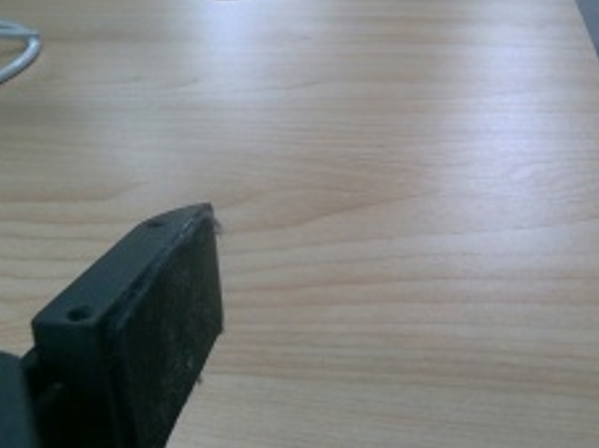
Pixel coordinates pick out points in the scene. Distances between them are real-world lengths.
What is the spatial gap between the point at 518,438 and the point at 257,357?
0.074 meters

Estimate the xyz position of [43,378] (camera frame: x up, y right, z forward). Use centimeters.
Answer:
(-1.7, -2.8, 7.1)

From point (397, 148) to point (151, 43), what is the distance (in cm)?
19.8

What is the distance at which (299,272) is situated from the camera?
0.191 meters

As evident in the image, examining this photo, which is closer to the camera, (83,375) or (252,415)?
(83,375)

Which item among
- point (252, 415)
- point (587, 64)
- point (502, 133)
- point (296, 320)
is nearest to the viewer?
point (252, 415)

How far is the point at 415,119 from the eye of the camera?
10.18 inches

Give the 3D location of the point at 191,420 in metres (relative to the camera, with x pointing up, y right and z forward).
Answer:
(-0.050, -0.027, 0.154)

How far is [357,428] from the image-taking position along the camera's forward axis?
144 mm

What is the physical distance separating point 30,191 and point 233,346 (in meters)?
0.127

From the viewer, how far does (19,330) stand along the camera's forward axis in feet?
0.614

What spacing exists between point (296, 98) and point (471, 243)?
0.134 metres

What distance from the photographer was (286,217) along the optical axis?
0.705ft

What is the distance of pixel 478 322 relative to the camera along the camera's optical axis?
163 mm

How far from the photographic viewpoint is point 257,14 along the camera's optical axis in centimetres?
39.3

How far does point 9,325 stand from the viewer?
0.189 meters

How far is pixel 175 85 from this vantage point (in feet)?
1.033

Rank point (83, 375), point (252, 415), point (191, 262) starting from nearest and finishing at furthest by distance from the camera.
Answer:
1. point (83, 375)
2. point (191, 262)
3. point (252, 415)

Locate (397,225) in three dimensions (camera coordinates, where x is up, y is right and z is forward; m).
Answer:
(0.000, 0.035, 0.203)

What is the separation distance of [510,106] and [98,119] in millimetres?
197

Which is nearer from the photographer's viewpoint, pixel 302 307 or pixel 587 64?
pixel 302 307

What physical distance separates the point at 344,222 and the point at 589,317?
8.9 cm
